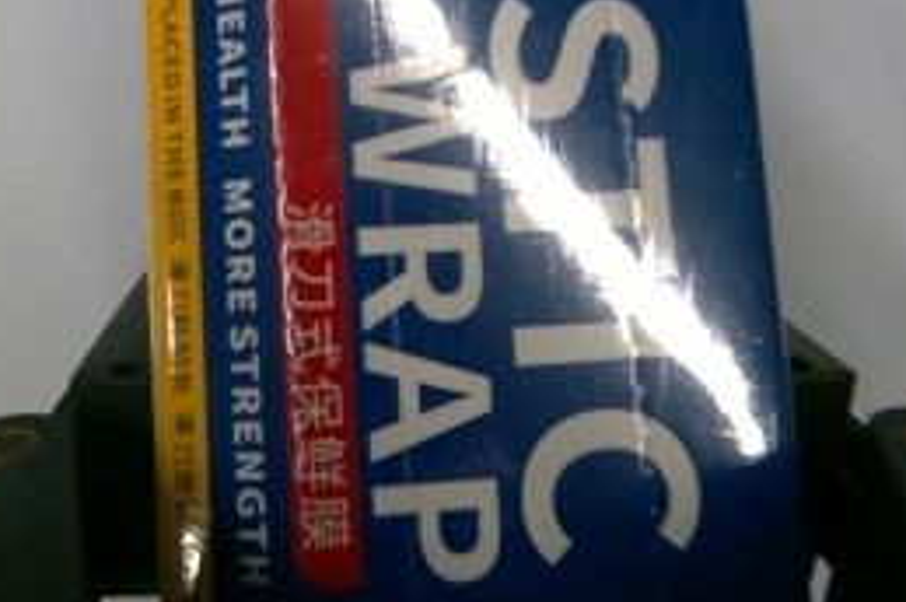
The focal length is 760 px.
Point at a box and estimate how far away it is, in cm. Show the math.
Location: (477, 435)
Edge pixels: (154, 249), (766, 237)
Size in pixels = √((766 − 154)² + (249 − 237)²) = 612 px
Physical size ≈ 5.5 cm
Depth = focal length × physical size ÷ size in pixels = 760 × 5.5 ÷ 612 = 6.8 cm
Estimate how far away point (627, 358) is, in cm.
6.6
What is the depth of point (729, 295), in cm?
6.6
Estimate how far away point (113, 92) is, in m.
0.122
